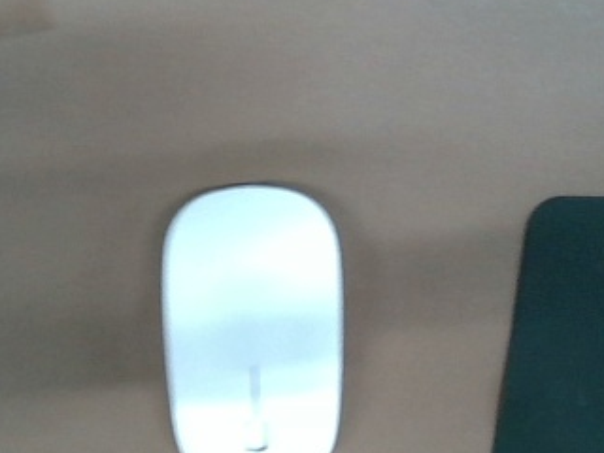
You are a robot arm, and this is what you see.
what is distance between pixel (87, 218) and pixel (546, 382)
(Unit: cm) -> 17.9 centimeters
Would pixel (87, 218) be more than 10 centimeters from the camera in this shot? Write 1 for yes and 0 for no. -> 1
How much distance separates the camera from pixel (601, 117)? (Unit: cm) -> 25.1 centimeters
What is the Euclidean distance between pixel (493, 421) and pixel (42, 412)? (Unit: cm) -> 17.1 centimeters
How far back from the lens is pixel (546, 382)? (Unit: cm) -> 28.1 centimeters
